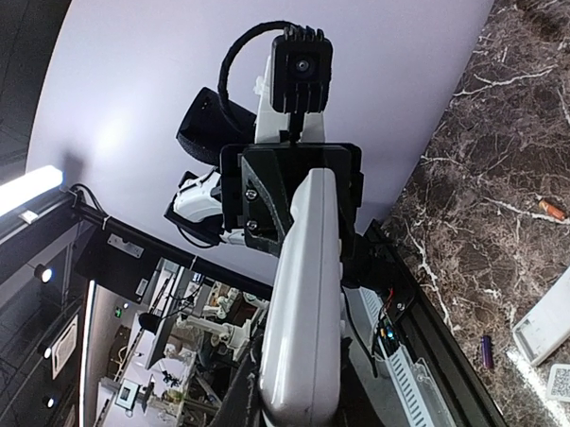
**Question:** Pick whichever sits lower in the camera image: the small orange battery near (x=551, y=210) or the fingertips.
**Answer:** The fingertips

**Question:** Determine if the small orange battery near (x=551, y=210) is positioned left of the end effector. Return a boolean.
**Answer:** False

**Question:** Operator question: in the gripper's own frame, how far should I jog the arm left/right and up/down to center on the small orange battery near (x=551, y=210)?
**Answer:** 0.304 m right, 0.052 m down

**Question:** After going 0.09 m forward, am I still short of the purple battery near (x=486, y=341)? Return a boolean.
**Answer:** True

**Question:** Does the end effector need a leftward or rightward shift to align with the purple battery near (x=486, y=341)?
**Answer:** Right

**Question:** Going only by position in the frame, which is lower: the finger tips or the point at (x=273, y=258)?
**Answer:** The finger tips

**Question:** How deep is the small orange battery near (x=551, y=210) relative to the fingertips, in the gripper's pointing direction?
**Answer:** 0.204 m

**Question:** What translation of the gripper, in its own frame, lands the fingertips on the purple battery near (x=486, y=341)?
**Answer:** 0.231 m right, 0.203 m down, 0.153 m forward

